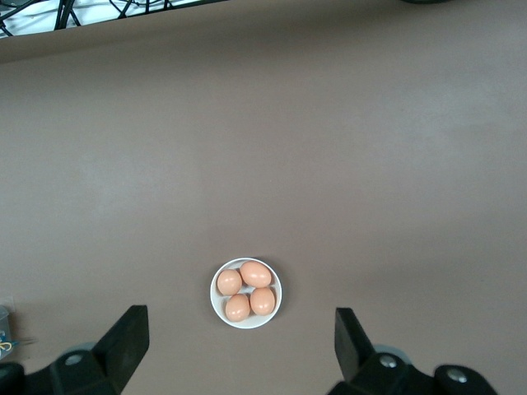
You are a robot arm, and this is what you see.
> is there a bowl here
yes
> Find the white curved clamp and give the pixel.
I don't see a white curved clamp.
